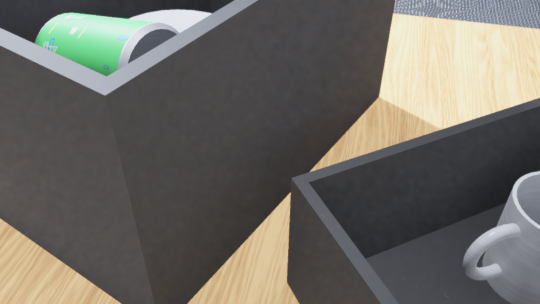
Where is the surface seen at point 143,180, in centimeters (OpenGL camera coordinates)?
(-7.5, -1.7, -32.0)

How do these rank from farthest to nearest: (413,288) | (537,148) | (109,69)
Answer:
(537,148) > (413,288) > (109,69)

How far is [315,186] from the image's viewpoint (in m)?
0.37

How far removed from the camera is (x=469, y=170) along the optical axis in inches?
17.58

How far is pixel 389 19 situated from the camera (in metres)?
0.57

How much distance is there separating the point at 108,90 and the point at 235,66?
4.22 inches

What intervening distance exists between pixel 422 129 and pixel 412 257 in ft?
0.62

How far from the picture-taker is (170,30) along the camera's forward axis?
15.55 inches

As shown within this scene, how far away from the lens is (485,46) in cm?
74.1

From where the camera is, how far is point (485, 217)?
19.61 inches

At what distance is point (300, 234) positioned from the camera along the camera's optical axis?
38.2 cm

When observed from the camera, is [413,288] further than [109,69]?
Yes

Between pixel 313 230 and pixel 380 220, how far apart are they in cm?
9.9

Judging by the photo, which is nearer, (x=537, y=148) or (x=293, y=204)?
(x=293, y=204)

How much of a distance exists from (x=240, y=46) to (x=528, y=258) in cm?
26.0

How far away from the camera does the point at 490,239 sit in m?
0.39

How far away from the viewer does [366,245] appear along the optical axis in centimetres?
44.8

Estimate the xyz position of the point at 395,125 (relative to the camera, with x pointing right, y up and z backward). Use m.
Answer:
(0.141, 0.030, -0.606)

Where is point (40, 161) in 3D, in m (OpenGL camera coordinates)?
(-0.156, -0.006, -0.364)

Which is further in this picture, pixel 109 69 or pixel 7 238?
pixel 7 238

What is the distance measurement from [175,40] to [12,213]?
25.9 centimetres

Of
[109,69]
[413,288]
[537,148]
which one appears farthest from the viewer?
[537,148]

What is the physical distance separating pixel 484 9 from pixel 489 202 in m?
2.47
